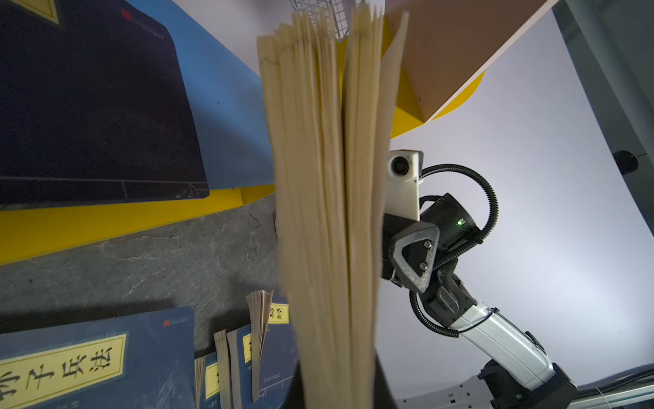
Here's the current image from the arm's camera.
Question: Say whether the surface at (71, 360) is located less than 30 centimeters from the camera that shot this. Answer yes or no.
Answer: Yes.

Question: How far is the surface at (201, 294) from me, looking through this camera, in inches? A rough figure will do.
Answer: 14 inches.

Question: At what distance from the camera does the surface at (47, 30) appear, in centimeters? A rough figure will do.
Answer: 12 centimeters.

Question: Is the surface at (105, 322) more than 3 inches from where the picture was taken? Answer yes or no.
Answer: Yes.

